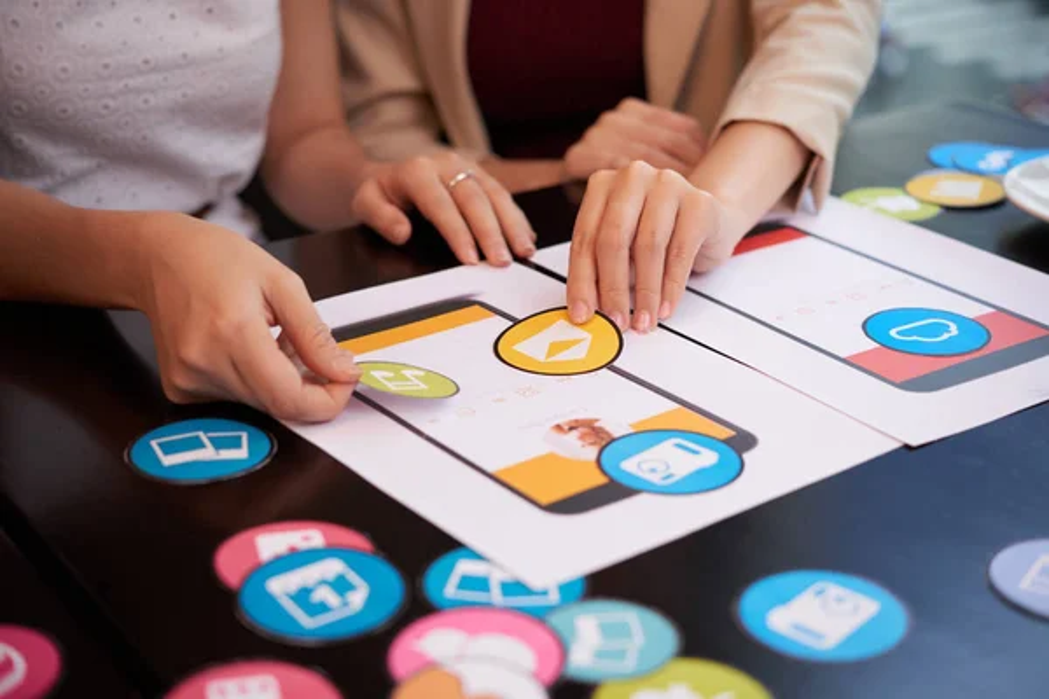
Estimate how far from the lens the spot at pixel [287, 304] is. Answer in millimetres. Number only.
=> 1002
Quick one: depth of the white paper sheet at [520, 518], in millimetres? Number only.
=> 904
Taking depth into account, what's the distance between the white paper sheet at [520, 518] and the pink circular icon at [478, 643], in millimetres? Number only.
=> 93
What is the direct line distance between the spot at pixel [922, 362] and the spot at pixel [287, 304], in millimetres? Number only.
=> 334
